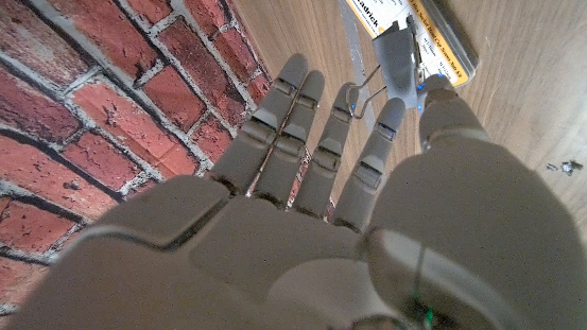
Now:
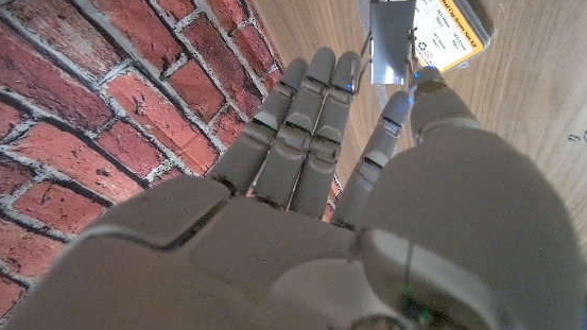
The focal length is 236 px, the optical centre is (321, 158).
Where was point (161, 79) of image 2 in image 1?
[135, 87]
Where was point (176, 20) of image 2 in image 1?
[151, 24]
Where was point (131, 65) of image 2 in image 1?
[100, 73]
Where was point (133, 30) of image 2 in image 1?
[101, 35]
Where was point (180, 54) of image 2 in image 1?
[156, 60]
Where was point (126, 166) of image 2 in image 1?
[97, 178]
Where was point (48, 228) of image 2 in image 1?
[8, 248]
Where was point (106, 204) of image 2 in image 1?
[75, 218]
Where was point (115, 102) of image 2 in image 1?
[82, 112]
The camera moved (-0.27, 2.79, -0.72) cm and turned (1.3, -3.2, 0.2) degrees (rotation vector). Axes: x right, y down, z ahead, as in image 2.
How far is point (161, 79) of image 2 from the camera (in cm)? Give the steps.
Same point in image 1: (135, 87)
Lens distortion: small
With the camera's turn undone = (135, 87) rotated by (-1.3, 3.2, -0.2) degrees = (156, 96)
Disparity in y = 96 − 79 = 17 px
Pixels from centre = 96 − 158 = -62 px
Depth = (focal length × move down − pixels from centre × move ahead) / disparity = (236 × 2.79 − (-62) × (-0.72)) / 17 = (658.44 − 44.64) / 17 = 613.8 / 17 = 36.1 cm
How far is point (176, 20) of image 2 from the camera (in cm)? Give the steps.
Same point in image 1: (151, 24)
Lens distortion: small, but non-square pixels can throw off triangulation
Depth ≈ 37.1 cm
